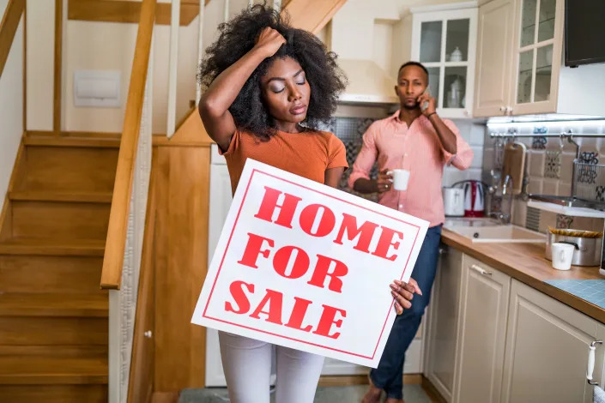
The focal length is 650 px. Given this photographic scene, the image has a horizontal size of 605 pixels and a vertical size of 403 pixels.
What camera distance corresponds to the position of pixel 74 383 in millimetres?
2467

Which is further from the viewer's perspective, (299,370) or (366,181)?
(366,181)

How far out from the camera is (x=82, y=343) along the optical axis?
278cm

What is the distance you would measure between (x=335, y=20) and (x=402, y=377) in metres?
1.92

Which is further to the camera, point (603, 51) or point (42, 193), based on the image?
point (42, 193)

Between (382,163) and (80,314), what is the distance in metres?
1.50

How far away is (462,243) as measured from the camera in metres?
2.81

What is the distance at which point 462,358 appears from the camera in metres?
2.83

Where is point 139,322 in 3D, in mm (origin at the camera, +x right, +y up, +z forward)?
(-677, -504, 2688)

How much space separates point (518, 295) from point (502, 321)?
0.17 meters

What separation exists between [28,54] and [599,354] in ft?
11.1

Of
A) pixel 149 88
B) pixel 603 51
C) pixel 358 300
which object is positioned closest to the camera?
pixel 358 300

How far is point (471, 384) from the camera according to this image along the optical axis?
270 cm

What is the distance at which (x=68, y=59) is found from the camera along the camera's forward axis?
3809mm

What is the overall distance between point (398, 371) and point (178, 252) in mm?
1191

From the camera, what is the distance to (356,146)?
371cm

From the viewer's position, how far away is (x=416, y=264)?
2932 mm

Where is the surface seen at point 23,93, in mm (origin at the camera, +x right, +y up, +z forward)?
(-1517, 590, 3520)

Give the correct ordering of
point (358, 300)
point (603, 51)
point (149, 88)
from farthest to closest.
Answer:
point (149, 88), point (603, 51), point (358, 300)

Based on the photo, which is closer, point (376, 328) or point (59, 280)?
point (376, 328)

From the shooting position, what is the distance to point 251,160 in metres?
1.42

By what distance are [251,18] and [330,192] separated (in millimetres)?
487

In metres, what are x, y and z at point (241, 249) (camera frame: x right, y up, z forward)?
(-0.14, -0.11, 1.45)
